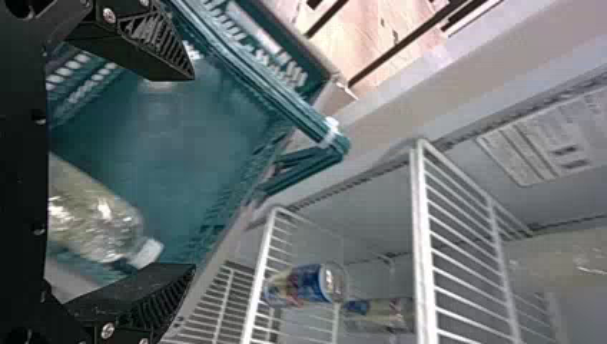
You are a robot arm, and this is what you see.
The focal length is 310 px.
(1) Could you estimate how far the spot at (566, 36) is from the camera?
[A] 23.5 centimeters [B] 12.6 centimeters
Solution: A
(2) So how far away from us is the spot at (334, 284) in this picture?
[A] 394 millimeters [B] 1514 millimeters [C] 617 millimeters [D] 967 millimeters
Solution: A
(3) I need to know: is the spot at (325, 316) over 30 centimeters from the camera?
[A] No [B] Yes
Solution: B
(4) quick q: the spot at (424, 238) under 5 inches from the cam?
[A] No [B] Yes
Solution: A
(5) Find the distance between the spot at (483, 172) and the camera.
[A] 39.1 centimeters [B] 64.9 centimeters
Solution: A
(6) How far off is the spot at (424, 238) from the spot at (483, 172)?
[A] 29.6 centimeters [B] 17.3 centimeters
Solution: B
